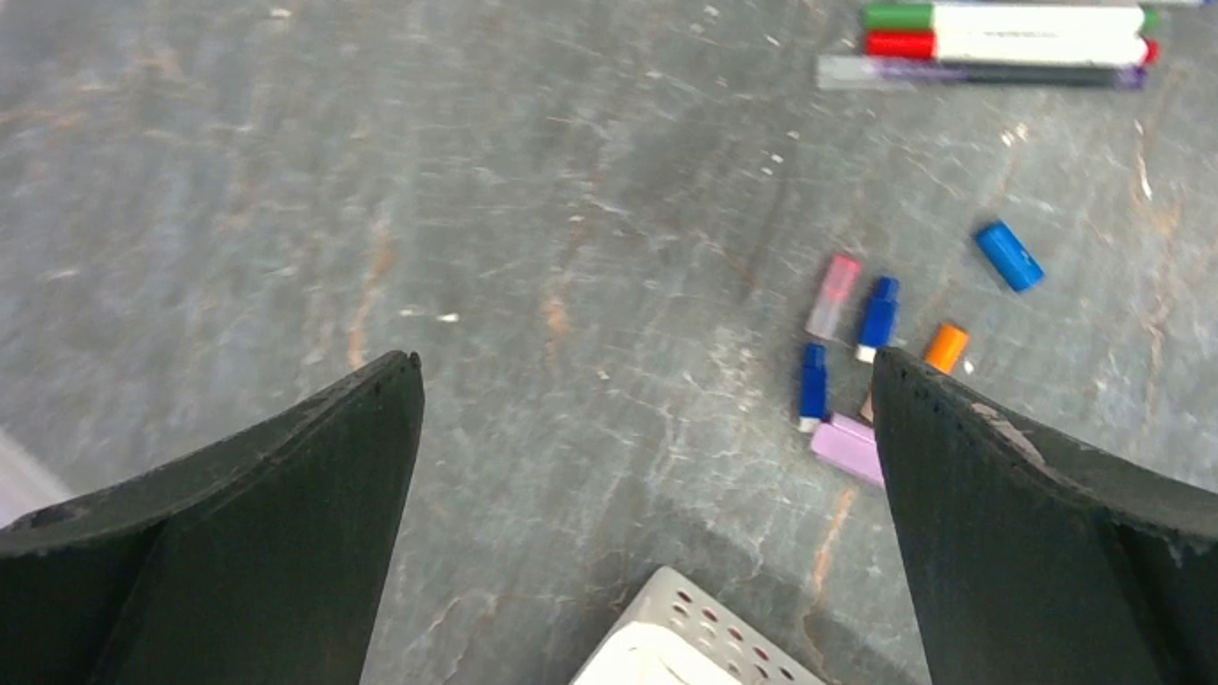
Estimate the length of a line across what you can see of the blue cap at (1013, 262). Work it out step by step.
Actual size ≈ 3.2 cm
Edge pixels: (986, 228), (1031, 285)
Size in pixels = √((1031 − 986)² + (285 − 228)²) = 73 px
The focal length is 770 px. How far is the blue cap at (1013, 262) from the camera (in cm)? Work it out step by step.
Depth = focal length × actual size ÷ size in pixels = 770 × 3.2 ÷ 73 = 33.8 cm
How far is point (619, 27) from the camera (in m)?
0.375
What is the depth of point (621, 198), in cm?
38.0
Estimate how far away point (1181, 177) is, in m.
0.337
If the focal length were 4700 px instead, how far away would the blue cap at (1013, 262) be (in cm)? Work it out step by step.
Depth = focal length × actual size ÷ size in pixels = 4700 × 3.2 ÷ 73 = 206.0 cm
